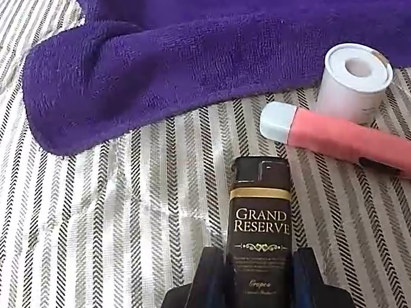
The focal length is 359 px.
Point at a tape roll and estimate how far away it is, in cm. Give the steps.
Location: (353, 83)
Endpoints: (323, 74), (385, 91)
Size in the image = √((385 - 323)² + (91 - 74)²) = 64 px
Real size ≈ 2.7 cm
Depth = focal length · real size / size in the image = 359 · 2.7 / 64 = 15.1 cm
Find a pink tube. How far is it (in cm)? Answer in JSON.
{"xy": [350, 142], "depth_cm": 14.5}
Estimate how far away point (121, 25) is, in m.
0.14
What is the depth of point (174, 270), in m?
0.12
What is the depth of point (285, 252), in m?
0.12
